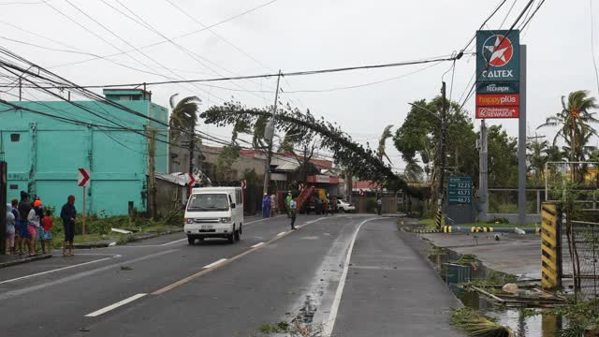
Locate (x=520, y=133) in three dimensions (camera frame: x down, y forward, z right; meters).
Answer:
(-1.98, 34.34, 12.51)

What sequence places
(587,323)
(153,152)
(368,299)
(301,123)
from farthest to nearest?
1. (301,123)
2. (153,152)
3. (368,299)
4. (587,323)

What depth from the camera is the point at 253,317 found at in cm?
920

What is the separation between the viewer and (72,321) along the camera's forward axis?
8.73m

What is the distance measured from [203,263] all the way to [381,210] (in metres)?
49.7

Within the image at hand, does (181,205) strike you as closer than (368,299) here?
No

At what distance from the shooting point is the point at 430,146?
2148 inches

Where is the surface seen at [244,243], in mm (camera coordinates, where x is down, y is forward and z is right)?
(2853, 23016, -2074)

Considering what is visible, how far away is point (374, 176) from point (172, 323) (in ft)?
138

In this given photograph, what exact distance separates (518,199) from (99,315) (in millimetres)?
30331

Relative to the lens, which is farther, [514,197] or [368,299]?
[514,197]

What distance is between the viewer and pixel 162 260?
1744 centimetres

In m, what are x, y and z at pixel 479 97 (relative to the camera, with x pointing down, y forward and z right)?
(-3.82, 32.81, 9.73)

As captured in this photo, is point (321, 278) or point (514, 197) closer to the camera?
point (321, 278)

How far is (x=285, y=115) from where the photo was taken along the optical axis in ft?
150

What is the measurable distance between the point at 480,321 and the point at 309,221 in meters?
32.0

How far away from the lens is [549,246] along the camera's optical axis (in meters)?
13.0

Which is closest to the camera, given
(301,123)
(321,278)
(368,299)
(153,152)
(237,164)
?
(368,299)

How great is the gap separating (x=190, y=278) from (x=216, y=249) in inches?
291

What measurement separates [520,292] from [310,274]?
4.80 m

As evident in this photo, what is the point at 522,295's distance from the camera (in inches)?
460

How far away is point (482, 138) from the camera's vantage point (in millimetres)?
36719

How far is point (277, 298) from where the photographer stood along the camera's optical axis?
36.3 ft
